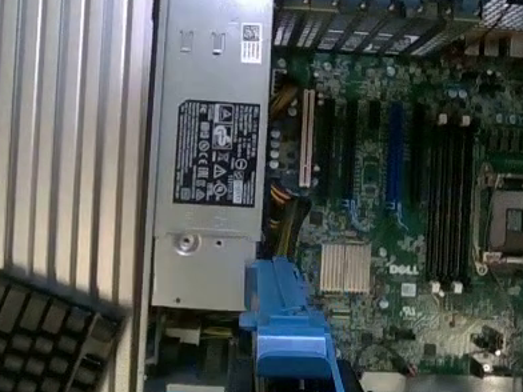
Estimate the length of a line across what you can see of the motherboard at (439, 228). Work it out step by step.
Actual span ≈ 29.0 cm
Endpoints: (435, 372), (445, 56)
Span in pixels = √((445 − 435)² + (372 − 56)²) = 316 px
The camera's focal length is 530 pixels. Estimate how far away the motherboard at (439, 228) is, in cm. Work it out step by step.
Depth = focal length × actual span / span in pixels = 530 × 29.0 / 316 = 48.6 cm
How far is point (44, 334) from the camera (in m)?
0.453
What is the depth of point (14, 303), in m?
0.449
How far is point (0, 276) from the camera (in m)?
0.461
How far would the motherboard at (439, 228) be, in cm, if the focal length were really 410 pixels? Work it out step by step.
Depth = focal length × actual span / span in pixels = 410 × 29.0 / 316 = 37.6 cm
